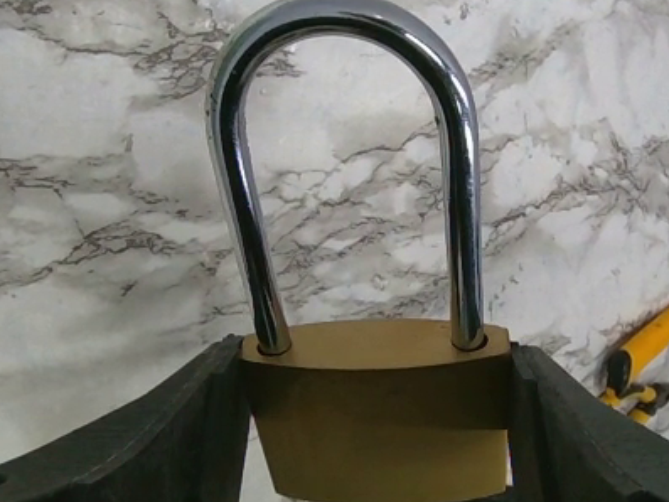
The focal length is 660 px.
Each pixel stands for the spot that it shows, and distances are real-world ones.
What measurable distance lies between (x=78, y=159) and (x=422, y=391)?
0.17 metres

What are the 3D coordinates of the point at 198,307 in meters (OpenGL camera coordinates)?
(-0.058, -0.024, -0.290)

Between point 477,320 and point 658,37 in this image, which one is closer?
point 477,320

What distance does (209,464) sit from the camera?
10.9 centimetres

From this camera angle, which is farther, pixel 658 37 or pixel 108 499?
pixel 658 37

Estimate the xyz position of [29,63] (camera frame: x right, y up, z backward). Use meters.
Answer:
(-0.099, 0.061, -0.231)

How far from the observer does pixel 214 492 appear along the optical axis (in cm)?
11.2

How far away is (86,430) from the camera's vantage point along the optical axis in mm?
97

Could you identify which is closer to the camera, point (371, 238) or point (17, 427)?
point (17, 427)

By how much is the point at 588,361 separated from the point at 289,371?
1.411ft

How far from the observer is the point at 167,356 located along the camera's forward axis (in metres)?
0.29

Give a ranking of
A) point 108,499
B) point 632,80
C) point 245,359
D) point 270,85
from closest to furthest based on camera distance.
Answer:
point 108,499 < point 245,359 < point 270,85 < point 632,80

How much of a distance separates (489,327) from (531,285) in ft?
0.99

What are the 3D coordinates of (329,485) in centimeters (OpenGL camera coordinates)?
(-0.1, -5.3, -14.9)

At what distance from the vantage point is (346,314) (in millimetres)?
341

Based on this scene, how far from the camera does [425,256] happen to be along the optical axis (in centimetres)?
36.5

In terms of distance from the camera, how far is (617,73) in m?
0.43

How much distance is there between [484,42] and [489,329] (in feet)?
0.81

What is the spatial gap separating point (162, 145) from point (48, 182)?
0.04 meters

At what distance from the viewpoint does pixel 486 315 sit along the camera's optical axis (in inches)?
16.23

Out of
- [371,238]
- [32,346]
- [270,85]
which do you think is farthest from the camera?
[371,238]

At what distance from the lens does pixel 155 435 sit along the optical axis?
0.09 meters

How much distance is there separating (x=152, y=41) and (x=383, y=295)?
0.17 meters
